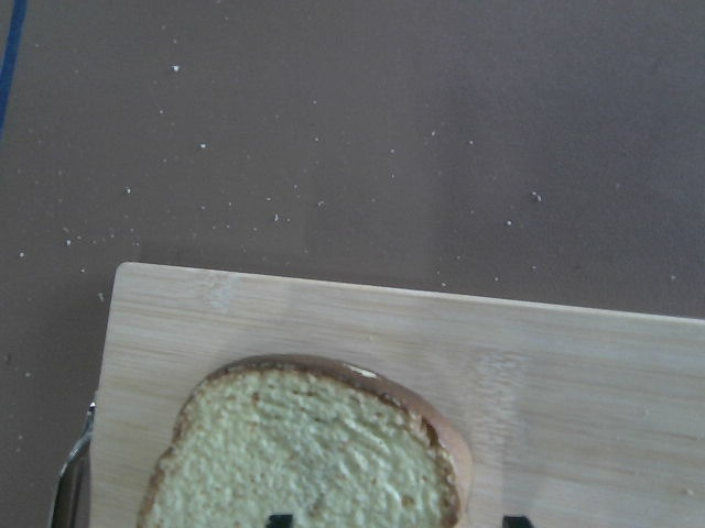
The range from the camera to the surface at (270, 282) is 202 millimeters.
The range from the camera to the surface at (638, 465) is 160 millimeters.
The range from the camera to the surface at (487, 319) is 177 millimeters.
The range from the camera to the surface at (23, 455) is 247 millimeters.
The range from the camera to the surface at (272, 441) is 173 millimeters.
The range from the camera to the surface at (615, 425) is 163 millimeters.
